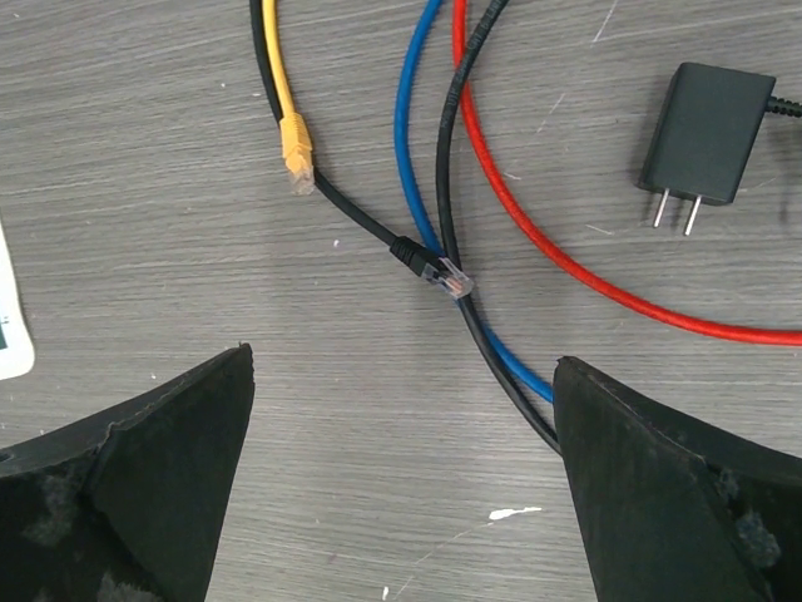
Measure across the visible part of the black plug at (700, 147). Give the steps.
Actual size ≈ 3.5 cm
Opposite edges: (655, 132), (745, 162)
Size in the image = sqrt((745 - 655)^2 + (162 - 132)^2) = 95 px
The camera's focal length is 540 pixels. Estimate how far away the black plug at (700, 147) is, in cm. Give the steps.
Depth = focal length * actual size / size in the image = 540 * 3.5 / 95 = 19.9 cm
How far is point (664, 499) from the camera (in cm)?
8.3
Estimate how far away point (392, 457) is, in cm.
28.9
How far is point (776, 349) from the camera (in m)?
0.233
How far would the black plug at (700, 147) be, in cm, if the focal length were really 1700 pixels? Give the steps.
Depth = focal length * actual size / size in the image = 1700 * 3.5 / 95 = 62.6 cm
